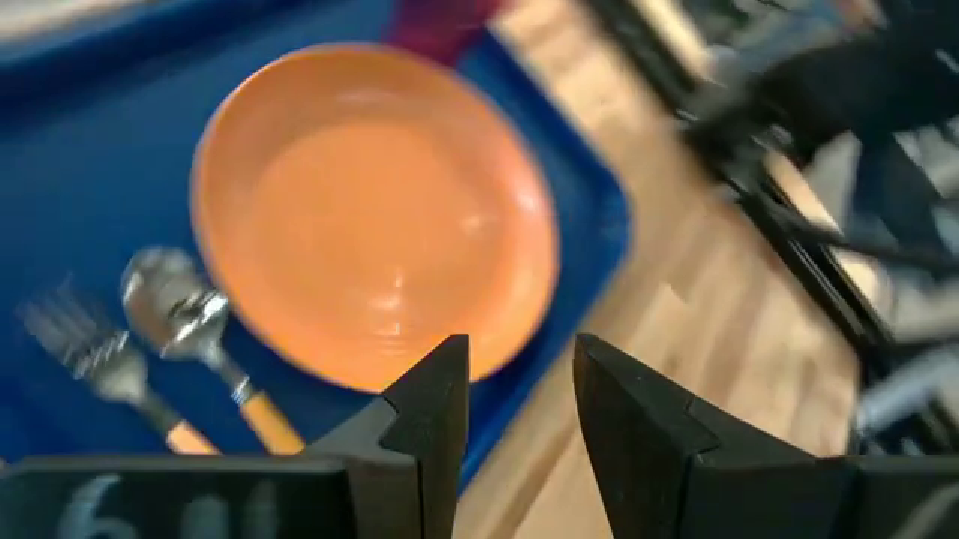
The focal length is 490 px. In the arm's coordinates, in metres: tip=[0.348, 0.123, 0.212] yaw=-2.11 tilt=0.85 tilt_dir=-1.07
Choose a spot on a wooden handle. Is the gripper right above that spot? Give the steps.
Wooden handle: pixel (267, 421)
Spot straight below the gripper: (315, 421)
Offset right in the image ≈ -0.028 m
Offset up in the image ≈ -0.002 m
Image right, in the arm's axes = (cos(yaw), sin(yaw)) = (cos(-2.11), sin(-2.11)) = (-0.513, -0.858)
Image up, in the arm's axes = (-sin(yaw), cos(yaw)) = (0.858, -0.513)
Move = offset right * image right + offset up * image up = -0.028 * (-0.513, -0.858) + (-0.002) * (0.858, -0.513) = (0.013, 0.025) m
Goal = tip + move = (0.348, 0.123) + (0.013, 0.025) = (0.361, 0.148) m
Length of the move = sqrt(0.013^2 + 0.025^2) = 0.028 m
Lined up (within 0.02 m)? 0.028 >= 0.02, so no
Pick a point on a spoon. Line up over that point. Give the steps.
Spoon: pixel (177, 309)
Spot straight below the gripper: (315, 421)
Offset right in the image ≈ -0.085 m
Offset up in the image ≈ 0.058 m
Image right, in the arm's axes = (cos(yaw), sin(yaw)) = (cos(-2.11), sin(-2.11)) = (-0.513, -0.858)
Image up, in the arm's axes = (-sin(yaw), cos(yaw)) = (0.858, -0.513)
Move = offset right * image right + offset up * image up = -0.085 * (-0.513, -0.858) + 0.058 * (0.858, -0.513) = (0.093, 0.043) m
Goal = tip + move = (0.348, 0.123) + (0.093, 0.043) = (0.441, 0.166) m
Length of the move = sqrt(0.093^2 + 0.043^2) = 0.102 m
Lined up already (within 0.02 m)? 0.102 >= 0.02, so no
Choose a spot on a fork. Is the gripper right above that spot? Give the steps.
Fork: pixel (68, 324)
Spot straight below the gripper: (315, 421)
Offset right in the image ≈ -0.131 m
Offset up in the image ≈ 0.043 m
Image right, in the arm's axes = (cos(yaw), sin(yaw)) = (cos(-2.11), sin(-2.11)) = (-0.513, -0.858)
Image up, in the arm's axes = (-sin(yaw), cos(yaw)) = (0.858, -0.513)
Move = offset right * image right + offset up * image up = -0.131 * (-0.513, -0.858) + 0.043 * (0.858, -0.513) = (0.104, 0.090) m
Goal = tip + move = (0.348, 0.123) + (0.104, 0.090) = (0.452, 0.213) m
Length of the move = sqrt(0.104^2 + 0.090^2) = 0.138 m
Lined up (within 0.02 m)? 0.138 >= 0.02, so no
